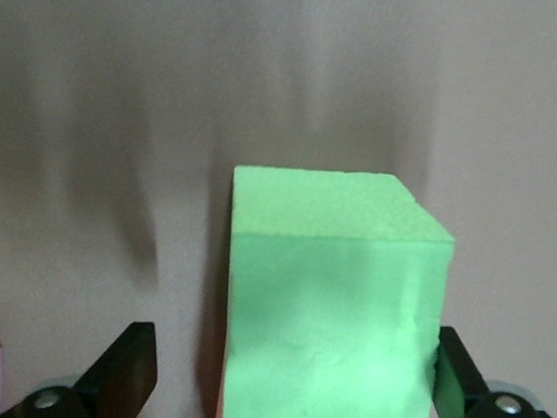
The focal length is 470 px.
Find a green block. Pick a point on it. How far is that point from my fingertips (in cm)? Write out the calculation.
Where the fingertips would meet: pixel (293, 350), depth ~ 16.4 cm
Green block: pixel (333, 302), depth ~ 12.3 cm
Ahead = object depth - fingertip depth = 12.3 - 16.4 = -4.1 cm
Right of the fingertips ~ 1.3 cm
Down from the fingertips ~ -2.9 cm
Distance = sqrt(ahead**2 + right**2 + down**2) = sqrt((-4.1)**2 + 1.3**2 + (-2.9)**2) = 5.2 cm
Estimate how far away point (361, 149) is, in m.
0.174
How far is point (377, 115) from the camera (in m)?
0.171
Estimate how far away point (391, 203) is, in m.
0.149
